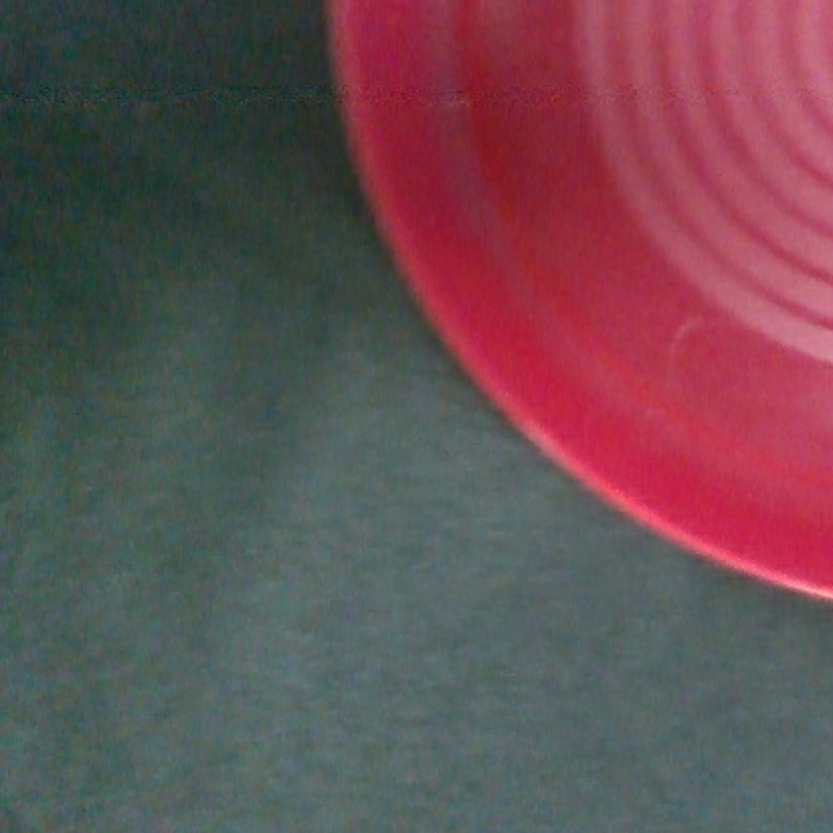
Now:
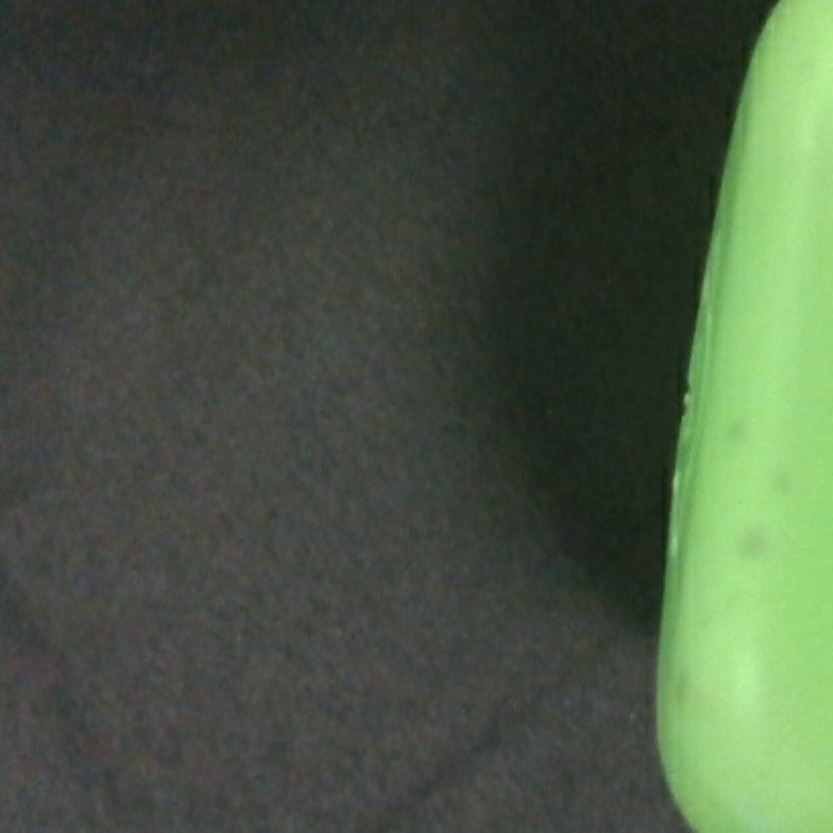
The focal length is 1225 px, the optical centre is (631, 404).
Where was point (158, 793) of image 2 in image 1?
out of view
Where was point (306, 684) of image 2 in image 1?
out of view
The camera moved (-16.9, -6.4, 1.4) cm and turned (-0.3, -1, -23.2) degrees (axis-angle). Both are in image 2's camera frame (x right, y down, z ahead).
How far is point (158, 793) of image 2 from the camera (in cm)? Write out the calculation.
In image 1: out of view, so can't triangulate
Depth by eye ≈ 20.1 cm
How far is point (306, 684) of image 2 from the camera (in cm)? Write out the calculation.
In image 1: out of view, so can't triangulate
Depth by eye ≈ 20.1 cm
